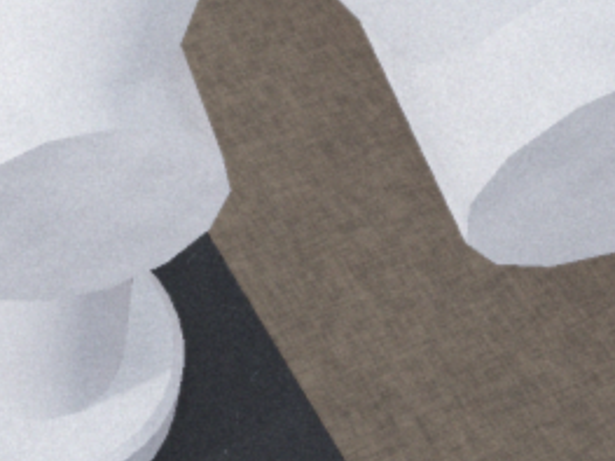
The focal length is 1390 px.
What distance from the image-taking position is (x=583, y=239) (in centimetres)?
35.4

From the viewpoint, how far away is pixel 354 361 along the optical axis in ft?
4.373

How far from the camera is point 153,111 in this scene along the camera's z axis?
13.35 inches

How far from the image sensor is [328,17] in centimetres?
154.8

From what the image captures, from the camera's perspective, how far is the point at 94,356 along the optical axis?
46.9 cm

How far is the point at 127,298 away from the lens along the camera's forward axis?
1.528 feet

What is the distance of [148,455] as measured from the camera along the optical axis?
1.697 ft

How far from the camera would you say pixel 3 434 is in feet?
1.603

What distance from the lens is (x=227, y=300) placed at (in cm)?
57.2
